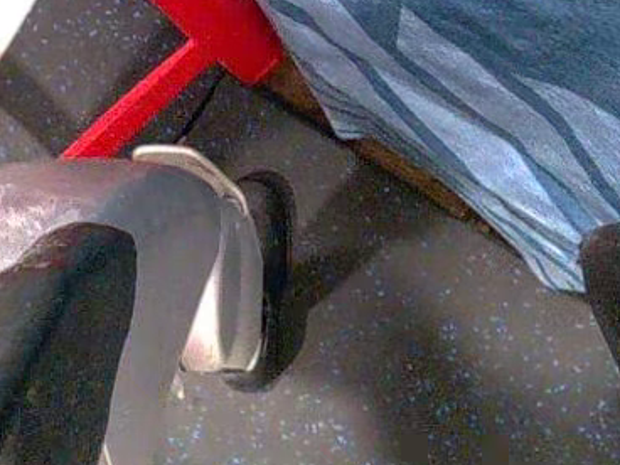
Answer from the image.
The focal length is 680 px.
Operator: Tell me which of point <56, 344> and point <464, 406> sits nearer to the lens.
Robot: point <56, 344>
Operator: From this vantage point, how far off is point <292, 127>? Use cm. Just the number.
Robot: 64.0
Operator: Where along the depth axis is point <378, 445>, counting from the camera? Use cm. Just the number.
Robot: 63.7
